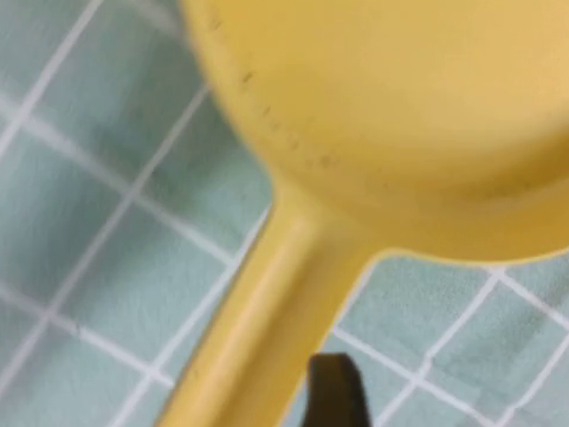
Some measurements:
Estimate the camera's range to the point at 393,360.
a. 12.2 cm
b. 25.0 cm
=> b.
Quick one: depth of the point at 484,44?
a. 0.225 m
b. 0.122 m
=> a.
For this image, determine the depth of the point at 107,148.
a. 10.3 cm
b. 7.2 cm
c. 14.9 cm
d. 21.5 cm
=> d.
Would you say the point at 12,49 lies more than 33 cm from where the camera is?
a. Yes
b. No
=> b.
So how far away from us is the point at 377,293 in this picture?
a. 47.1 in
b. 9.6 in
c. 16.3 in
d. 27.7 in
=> b.
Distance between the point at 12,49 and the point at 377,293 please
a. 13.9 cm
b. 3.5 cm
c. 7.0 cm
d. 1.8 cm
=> a.
